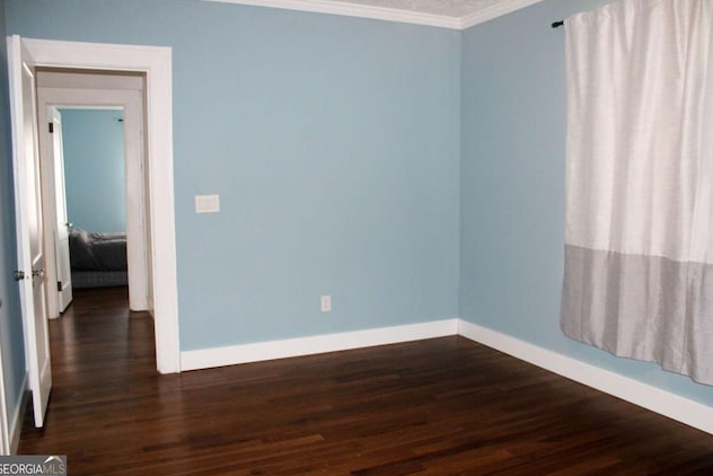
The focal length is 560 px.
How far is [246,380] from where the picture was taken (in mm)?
3681

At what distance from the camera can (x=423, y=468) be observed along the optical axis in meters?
2.57

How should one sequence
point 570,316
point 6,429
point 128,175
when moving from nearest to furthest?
point 6,429 → point 570,316 → point 128,175

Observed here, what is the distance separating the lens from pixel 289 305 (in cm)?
412

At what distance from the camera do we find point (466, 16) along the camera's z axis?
436 centimetres

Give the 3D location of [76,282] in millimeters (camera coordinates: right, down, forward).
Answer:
(-3541, 563, 7117)

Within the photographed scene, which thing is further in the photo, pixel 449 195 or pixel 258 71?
pixel 449 195

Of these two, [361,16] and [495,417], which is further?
[361,16]

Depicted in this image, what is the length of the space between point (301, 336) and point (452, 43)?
2.59 m

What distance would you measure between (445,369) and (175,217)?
6.90ft

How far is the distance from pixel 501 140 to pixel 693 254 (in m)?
1.73

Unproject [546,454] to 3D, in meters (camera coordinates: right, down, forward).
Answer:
(0.91, 1.04, 2.71)

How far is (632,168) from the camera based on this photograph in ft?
9.91

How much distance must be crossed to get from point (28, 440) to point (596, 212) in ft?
10.7

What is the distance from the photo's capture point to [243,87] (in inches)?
151

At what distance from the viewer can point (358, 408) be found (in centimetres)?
324

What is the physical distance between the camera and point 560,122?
365 cm

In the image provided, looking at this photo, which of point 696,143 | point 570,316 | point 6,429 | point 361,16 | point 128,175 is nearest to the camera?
point 6,429

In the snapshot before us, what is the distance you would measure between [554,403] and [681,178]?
1430 mm

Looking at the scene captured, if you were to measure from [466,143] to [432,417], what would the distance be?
91.1 inches

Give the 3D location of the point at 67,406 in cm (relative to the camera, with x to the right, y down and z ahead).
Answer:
(-168, 98, 327)

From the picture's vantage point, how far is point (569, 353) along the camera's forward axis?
12.1 ft

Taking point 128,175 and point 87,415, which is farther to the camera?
point 128,175
